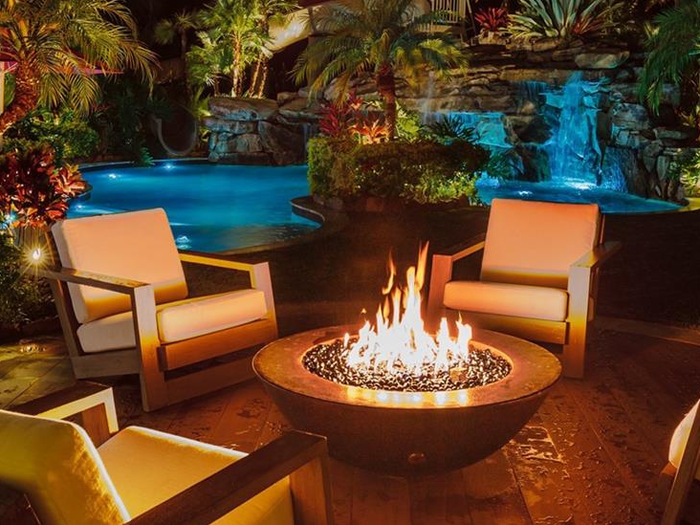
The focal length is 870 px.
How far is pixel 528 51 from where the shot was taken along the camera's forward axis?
17047mm

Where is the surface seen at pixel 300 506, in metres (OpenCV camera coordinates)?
(-0.14, 0.71, 2.66)

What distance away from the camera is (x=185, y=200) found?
1494cm

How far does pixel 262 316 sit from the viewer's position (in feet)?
16.0

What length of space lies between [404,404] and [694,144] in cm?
1212

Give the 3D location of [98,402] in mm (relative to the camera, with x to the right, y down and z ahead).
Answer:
(-858, 468, 3051)

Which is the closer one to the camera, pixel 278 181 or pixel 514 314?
pixel 514 314

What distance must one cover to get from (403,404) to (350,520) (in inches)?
19.0

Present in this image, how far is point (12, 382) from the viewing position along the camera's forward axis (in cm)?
480

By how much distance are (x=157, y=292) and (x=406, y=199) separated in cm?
650

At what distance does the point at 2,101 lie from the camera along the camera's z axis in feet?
44.3

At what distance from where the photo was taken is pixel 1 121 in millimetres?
8281

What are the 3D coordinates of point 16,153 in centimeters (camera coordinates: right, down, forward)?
(-285, -94, 745)

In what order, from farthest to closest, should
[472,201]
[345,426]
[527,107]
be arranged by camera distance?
[527,107] → [472,201] → [345,426]

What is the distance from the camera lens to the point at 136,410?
14.6 feet

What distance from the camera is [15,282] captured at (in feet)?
18.6

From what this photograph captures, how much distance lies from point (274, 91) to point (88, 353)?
783 inches

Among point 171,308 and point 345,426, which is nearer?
point 345,426

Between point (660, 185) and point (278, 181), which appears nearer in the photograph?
point (660, 185)

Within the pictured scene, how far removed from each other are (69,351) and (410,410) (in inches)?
89.9

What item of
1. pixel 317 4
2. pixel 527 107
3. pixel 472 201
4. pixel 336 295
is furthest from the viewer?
pixel 317 4

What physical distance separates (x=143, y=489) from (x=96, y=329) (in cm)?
210

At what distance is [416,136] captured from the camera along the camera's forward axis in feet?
44.0
